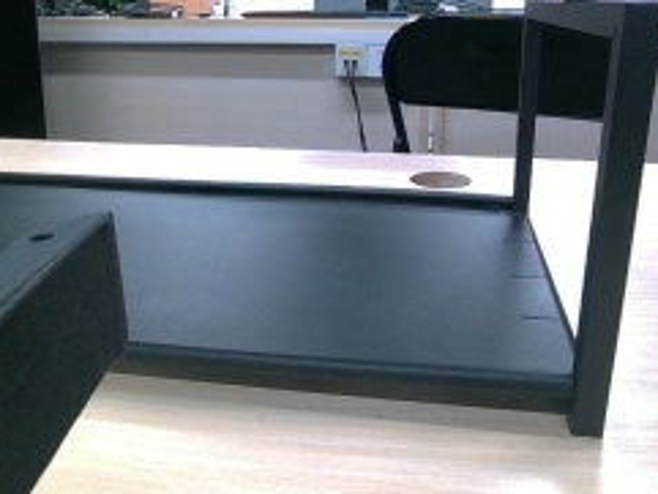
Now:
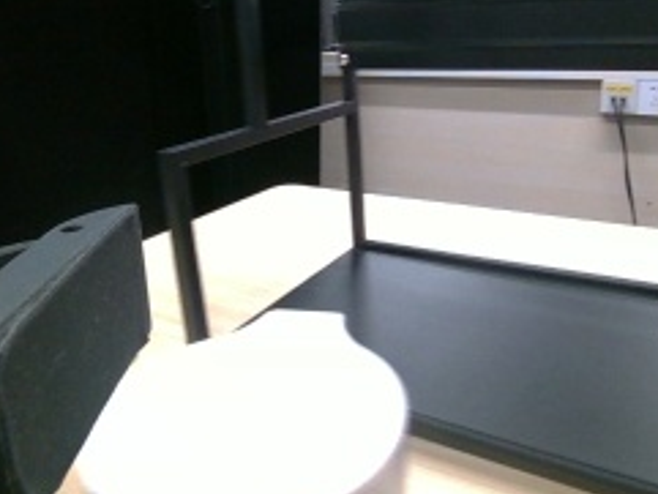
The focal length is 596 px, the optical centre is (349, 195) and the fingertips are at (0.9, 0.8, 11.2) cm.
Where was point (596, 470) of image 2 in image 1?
[262, 357]
